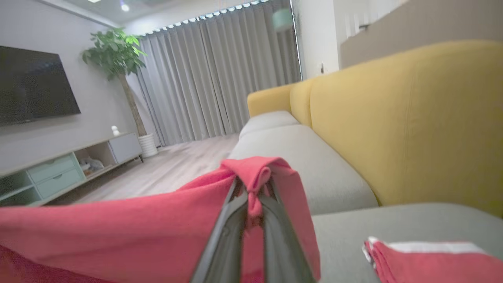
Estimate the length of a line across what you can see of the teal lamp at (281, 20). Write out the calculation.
Physical size ≈ 27.6 cm
Opposite edges: (273, 23), (292, 17)
Size in pixels = √((292 − 273)² + (23 − 17)²) = 20 px
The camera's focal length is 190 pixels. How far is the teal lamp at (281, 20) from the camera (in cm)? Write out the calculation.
Depth = focal length × physical size / size in pixels = 190 × 27.6 / 20 = 262.2 cm
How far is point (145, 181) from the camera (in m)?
2.05
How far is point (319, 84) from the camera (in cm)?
120.6
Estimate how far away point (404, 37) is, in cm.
80.0
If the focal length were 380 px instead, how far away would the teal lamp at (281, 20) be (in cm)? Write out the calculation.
Depth = focal length × physical size / size in pixels = 380 × 27.6 / 20 = 524.4 cm
